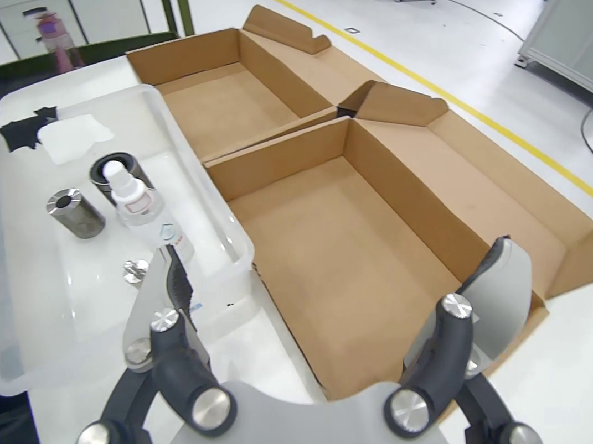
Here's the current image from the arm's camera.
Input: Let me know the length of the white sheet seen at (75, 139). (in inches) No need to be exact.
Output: 3 in
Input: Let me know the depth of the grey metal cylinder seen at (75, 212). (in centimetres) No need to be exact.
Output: 28 cm
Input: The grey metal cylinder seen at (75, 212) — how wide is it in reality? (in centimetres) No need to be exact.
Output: 4 cm
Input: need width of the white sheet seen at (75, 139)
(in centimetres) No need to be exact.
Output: 5 cm
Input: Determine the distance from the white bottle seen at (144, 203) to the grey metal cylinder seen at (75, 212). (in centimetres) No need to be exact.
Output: 14 cm
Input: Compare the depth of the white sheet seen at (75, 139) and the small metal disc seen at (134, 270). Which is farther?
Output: the white sheet
